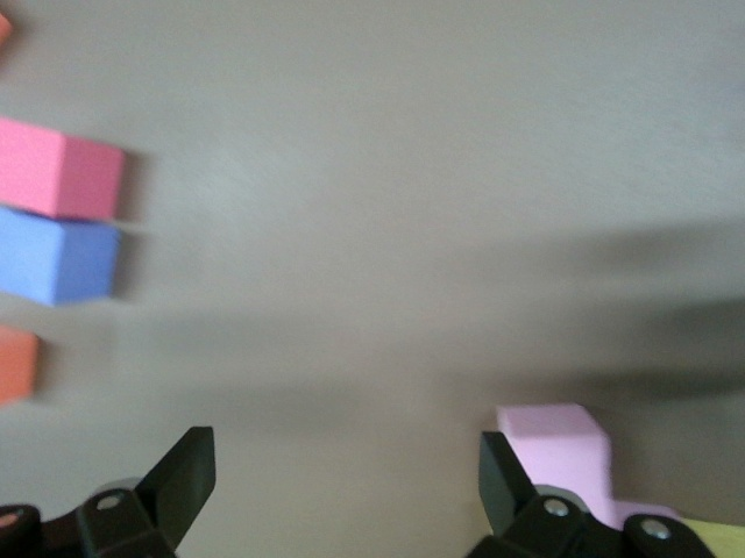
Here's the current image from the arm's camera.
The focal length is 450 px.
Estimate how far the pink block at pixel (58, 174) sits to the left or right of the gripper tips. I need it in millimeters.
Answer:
Left: 223 mm.
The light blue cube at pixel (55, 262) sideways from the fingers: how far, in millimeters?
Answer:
Left: 230 mm.
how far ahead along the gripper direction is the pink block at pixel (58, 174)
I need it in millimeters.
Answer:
175 mm.
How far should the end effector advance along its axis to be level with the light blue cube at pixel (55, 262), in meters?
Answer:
0.176 m.
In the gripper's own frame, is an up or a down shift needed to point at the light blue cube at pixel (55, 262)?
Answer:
Up.
